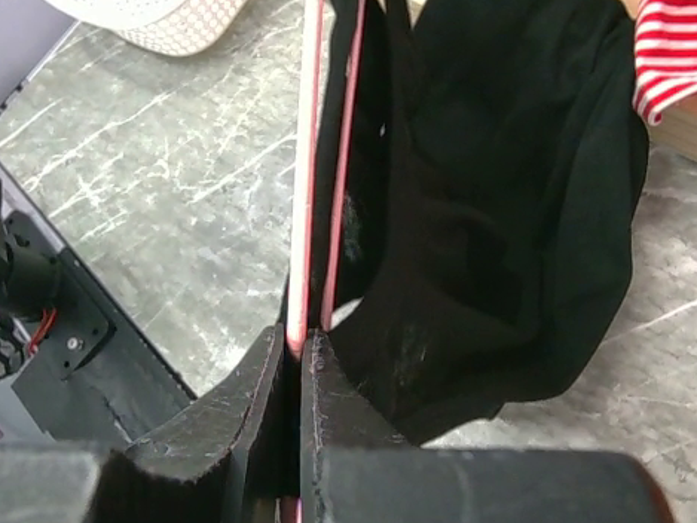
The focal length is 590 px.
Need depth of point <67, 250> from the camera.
Its depth is about 56.6 cm.
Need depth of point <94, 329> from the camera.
Its depth is about 52.1 cm.
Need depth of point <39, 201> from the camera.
Its depth is about 60.5 cm.
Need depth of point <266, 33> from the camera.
Its depth is about 57.9 cm.
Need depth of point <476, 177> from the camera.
Its depth is about 43.2 cm.
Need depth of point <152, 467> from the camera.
Its depth is about 6.1 cm.
